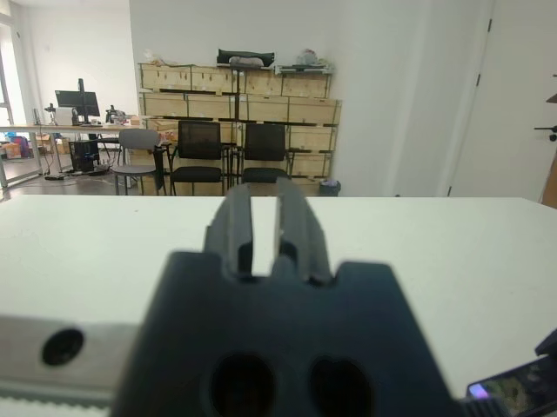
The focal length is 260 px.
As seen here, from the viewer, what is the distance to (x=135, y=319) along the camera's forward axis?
0.841 ft

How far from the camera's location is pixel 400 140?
2.458 meters

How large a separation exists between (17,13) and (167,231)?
18.137 ft

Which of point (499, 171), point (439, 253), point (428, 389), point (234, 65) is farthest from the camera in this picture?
point (234, 65)

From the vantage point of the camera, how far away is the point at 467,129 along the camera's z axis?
7.270 ft

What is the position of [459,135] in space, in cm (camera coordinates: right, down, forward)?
(175.1, -65.9, 227.1)

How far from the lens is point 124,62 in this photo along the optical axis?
3.862m

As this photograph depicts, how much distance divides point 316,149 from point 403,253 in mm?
2622

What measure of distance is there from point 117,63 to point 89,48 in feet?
1.569

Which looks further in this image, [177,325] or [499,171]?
[499,171]

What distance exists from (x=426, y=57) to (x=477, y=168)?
103.9cm

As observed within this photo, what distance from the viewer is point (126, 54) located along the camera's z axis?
382.7cm

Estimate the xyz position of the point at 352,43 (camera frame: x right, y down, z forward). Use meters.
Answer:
(0.861, -1.605, 2.457)

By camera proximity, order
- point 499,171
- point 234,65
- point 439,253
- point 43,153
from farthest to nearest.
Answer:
point 43,153, point 234,65, point 499,171, point 439,253

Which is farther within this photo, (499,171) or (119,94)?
(119,94)

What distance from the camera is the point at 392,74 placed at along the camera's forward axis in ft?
7.786

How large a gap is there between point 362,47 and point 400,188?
1393 mm

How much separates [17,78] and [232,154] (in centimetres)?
378.9

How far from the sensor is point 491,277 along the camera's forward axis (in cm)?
35.9

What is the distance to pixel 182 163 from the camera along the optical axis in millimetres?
2750

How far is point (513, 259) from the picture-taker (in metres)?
0.411

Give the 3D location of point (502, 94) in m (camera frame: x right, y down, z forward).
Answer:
(1.806, -0.874, 1.887)

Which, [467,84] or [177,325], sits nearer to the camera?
[177,325]
